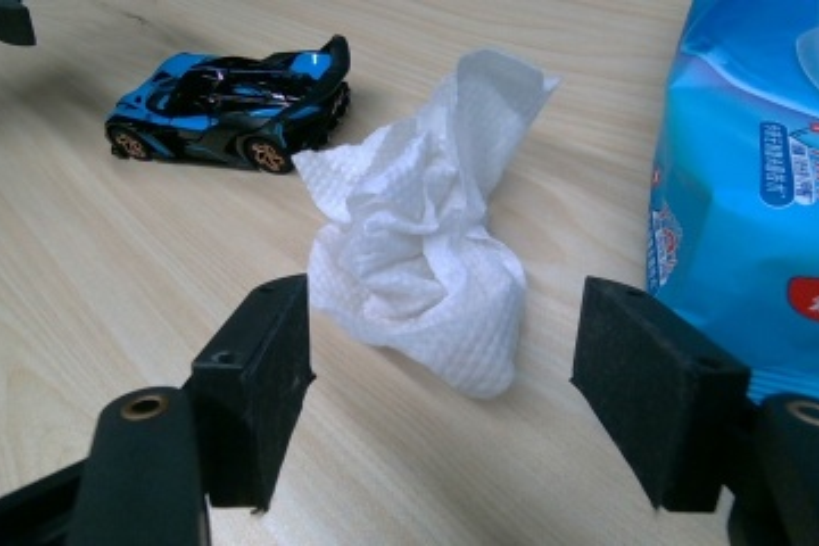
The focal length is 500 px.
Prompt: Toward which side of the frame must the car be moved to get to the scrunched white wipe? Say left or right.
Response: right

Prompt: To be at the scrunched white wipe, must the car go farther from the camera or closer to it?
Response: closer

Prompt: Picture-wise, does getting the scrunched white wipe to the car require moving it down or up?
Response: up

